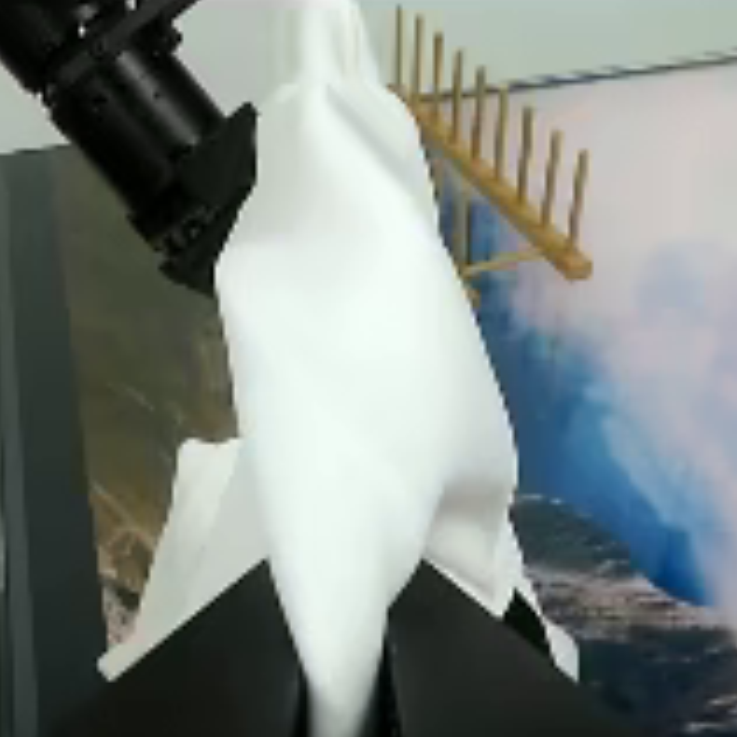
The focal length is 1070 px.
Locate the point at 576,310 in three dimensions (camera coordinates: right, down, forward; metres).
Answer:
(0.171, -0.048, 0.893)

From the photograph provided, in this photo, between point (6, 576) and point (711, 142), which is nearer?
point (6, 576)

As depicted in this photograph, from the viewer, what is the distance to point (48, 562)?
657mm

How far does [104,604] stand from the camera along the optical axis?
63.2cm

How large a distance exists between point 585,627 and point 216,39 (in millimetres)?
766

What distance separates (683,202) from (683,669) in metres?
0.55

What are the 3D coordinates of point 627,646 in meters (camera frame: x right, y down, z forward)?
(0.155, 0.166, 0.635)

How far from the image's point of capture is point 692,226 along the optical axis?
1003 millimetres

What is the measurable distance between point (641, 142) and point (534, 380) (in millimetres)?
425

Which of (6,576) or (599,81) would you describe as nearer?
(6,576)

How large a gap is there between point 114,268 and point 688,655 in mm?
563

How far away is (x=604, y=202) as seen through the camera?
1.03 metres

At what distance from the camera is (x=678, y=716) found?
596 mm

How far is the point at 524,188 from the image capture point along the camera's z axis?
3.190ft

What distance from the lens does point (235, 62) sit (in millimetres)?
1160

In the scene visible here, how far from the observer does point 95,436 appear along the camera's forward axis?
29.61 inches

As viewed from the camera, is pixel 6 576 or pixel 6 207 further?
pixel 6 207

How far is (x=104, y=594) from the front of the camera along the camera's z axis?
2.094ft

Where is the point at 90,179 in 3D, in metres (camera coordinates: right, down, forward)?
(-0.269, -0.182, 1.040)

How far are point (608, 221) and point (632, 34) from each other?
424 mm

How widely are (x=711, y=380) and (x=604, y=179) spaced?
311mm
